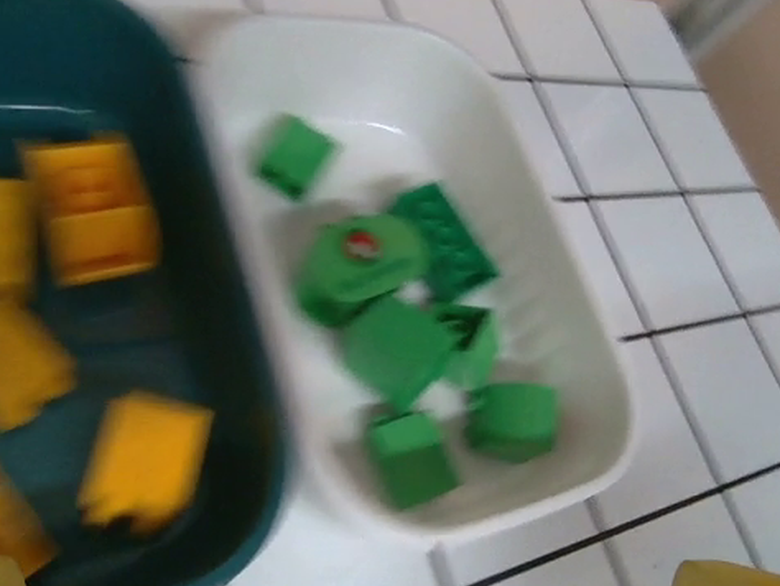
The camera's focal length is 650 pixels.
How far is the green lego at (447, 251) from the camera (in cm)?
34.5
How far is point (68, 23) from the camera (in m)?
0.264
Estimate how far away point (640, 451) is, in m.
0.366
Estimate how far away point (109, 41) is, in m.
0.270
